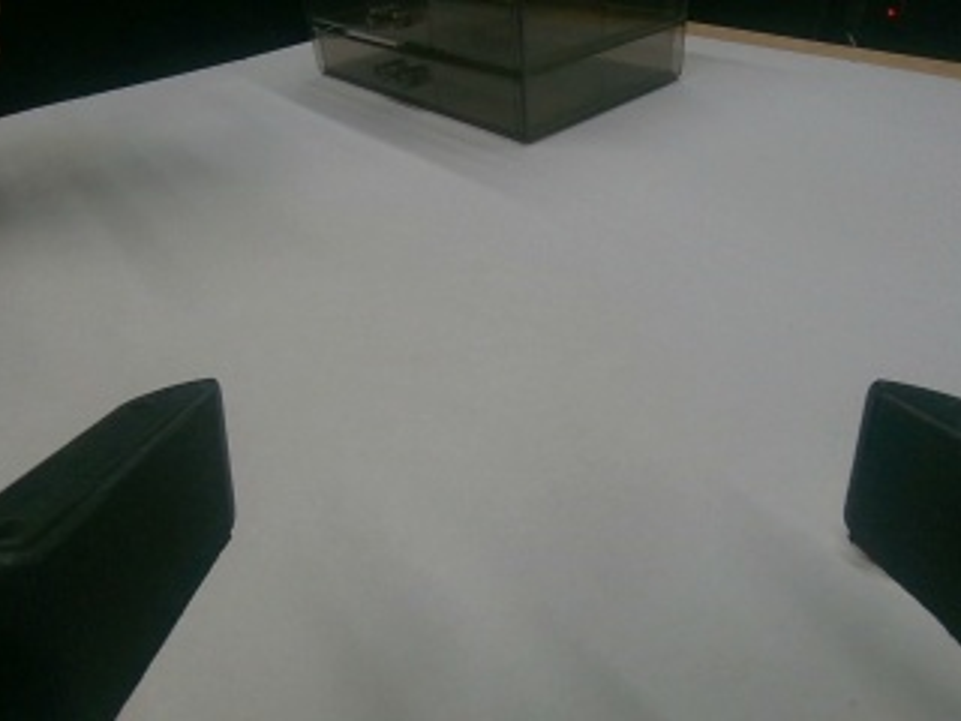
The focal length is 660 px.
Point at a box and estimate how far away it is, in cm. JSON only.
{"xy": [518, 67], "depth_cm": 32.7}
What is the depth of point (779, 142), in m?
0.33
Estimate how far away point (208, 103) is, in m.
0.46
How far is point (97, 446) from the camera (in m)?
0.07
